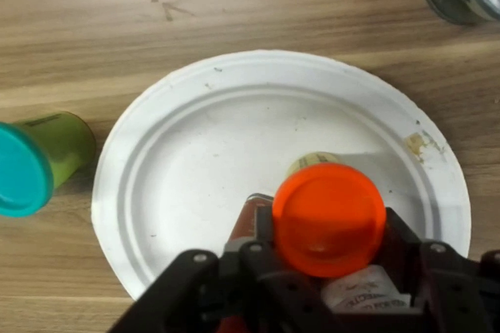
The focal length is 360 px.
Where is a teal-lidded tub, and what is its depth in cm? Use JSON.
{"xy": [6, 168], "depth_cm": 18.6}
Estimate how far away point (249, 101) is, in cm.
19.1
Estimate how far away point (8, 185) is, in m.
0.19
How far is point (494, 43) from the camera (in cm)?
16.9
